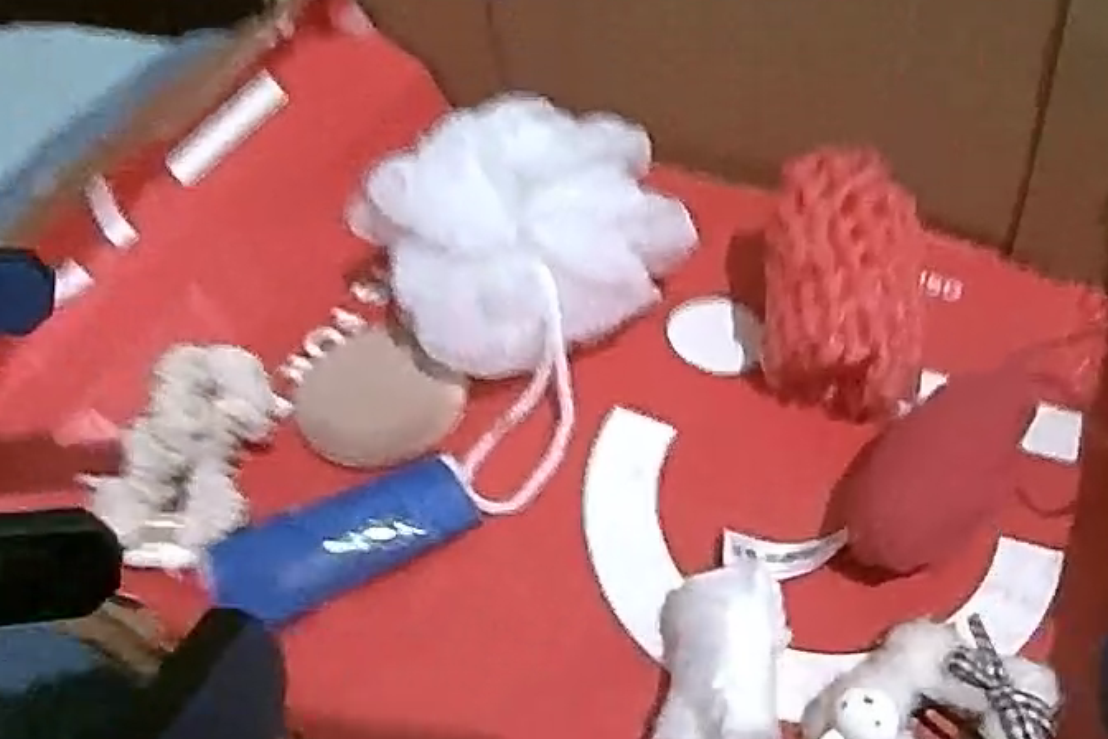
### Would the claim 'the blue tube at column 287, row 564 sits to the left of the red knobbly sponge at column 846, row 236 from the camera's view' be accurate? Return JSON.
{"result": "yes"}

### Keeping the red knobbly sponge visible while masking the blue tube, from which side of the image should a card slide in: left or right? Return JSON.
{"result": "left"}

